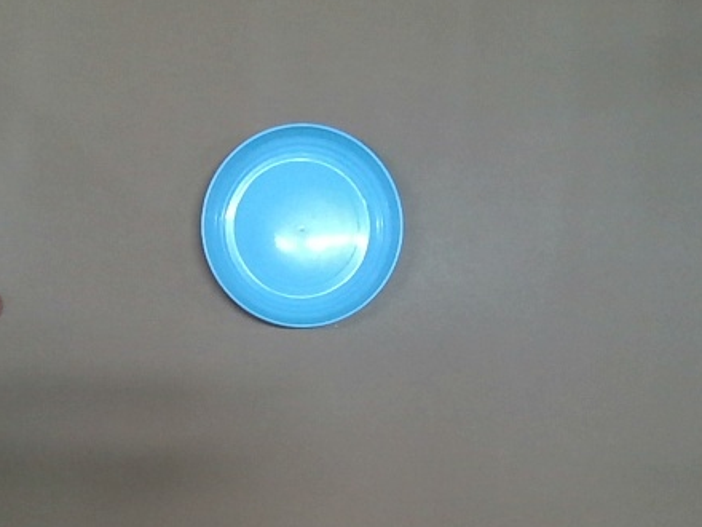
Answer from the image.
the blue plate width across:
0.198 metres
